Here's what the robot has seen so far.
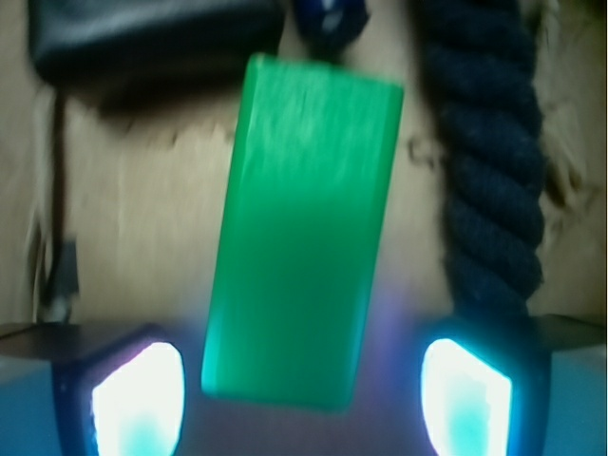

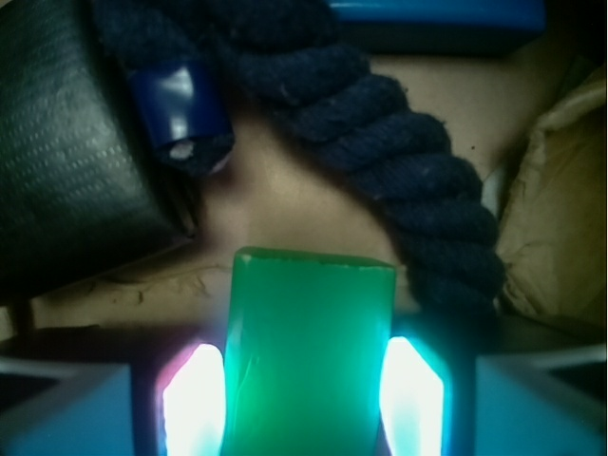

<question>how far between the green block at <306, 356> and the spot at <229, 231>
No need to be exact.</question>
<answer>Just about 3 centimeters.</answer>
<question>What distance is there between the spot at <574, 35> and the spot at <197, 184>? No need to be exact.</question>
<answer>Just about 11 centimeters.</answer>
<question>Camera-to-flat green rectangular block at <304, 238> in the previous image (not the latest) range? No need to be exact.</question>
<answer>The camera is 5 centimeters from the flat green rectangular block at <304, 238> in the previous image (not the latest).</answer>
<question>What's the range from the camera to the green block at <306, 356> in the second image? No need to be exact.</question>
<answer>About 6 centimeters from the camera.</answer>
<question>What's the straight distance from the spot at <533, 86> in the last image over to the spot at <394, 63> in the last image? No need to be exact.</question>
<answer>Looks like 4 centimeters.</answer>
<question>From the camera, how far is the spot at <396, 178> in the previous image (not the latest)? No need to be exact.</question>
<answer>It's roughly 7 centimeters from the lens.</answer>
